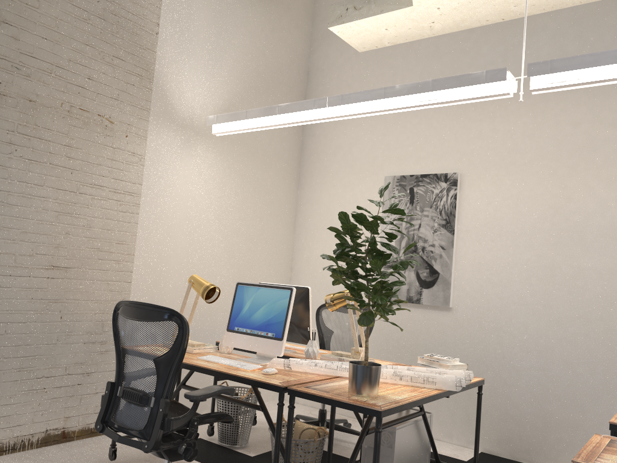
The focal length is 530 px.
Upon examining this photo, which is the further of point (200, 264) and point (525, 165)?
point (200, 264)

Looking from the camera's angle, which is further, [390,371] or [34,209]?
[34,209]

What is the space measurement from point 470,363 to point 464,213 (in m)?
1.29

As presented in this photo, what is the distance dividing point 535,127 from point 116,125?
10.9ft

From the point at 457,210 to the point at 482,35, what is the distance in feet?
5.16

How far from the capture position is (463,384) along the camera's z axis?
2861 mm

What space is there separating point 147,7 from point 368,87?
2245 millimetres

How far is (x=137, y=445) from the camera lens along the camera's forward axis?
249 centimetres

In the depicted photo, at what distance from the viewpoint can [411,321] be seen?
486 centimetres

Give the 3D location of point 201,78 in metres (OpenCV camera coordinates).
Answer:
(-0.94, -1.41, 4.67)

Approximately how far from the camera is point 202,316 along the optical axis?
4743mm

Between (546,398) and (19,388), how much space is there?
3.79m

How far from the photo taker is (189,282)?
11.7 feet

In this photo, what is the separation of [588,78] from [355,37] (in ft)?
5.84

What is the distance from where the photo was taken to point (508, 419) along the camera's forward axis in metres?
4.27

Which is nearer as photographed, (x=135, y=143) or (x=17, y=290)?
(x=17, y=290)

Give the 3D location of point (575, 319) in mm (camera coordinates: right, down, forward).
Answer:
(2035, 605, 4069)

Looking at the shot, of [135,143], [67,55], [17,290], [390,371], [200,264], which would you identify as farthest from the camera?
[200,264]

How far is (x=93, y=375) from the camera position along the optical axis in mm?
3907

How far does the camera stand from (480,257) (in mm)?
4553

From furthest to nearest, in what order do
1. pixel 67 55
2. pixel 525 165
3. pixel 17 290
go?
pixel 525 165 > pixel 67 55 > pixel 17 290

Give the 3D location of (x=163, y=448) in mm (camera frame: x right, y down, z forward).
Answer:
(-675, 971, 2489)

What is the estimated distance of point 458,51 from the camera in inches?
192
